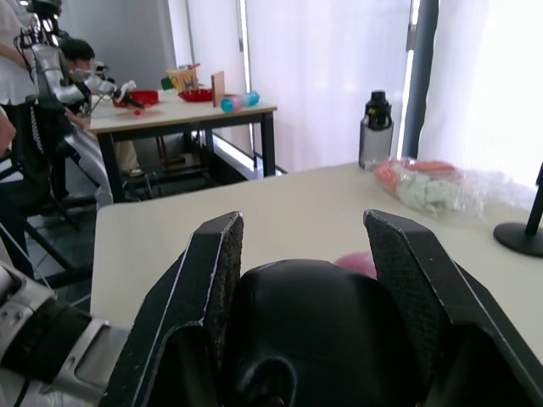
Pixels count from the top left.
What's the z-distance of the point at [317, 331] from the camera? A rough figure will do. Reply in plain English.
I'd estimate 7 centimeters.
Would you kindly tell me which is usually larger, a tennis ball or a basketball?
A basketball is usually much larger than a tennis ball.
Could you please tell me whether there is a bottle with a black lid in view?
Yes, a bottle with a black lid is standing near the back edge of the table.
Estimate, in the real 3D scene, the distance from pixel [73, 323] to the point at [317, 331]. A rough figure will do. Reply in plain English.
Looks like 30 centimeters.
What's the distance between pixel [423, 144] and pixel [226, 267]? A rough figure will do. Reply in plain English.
I'd say 112 centimeters.
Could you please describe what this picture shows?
A black gripper reaches over a pale table with a bottle and a clear plastic bag on it, while people and a robotic arm are around another table in the background.
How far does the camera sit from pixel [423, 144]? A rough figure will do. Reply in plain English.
About 106 centimeters from the camera.
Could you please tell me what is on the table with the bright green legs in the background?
Its legs are black, not green; it holds red containers and other small items.
